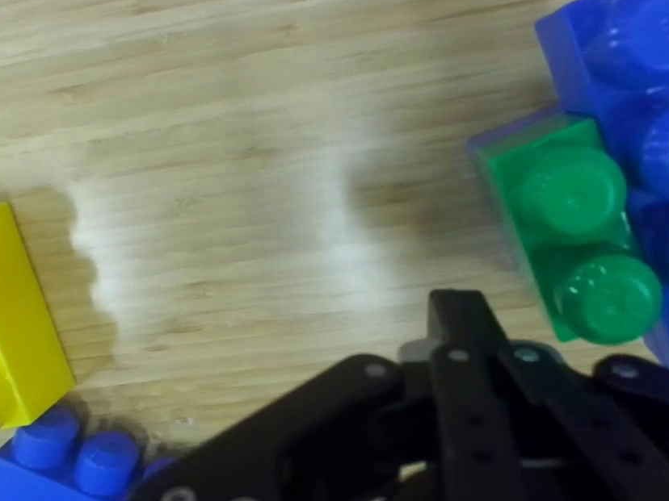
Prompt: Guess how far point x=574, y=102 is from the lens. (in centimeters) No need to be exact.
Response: 18 cm

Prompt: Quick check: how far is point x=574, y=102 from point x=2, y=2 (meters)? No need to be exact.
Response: 0.23 m

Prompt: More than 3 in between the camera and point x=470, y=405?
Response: Yes

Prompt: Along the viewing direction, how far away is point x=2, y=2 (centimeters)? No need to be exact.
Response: 25 cm

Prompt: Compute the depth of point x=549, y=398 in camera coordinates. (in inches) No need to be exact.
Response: 4 in

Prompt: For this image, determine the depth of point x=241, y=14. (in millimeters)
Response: 243 mm

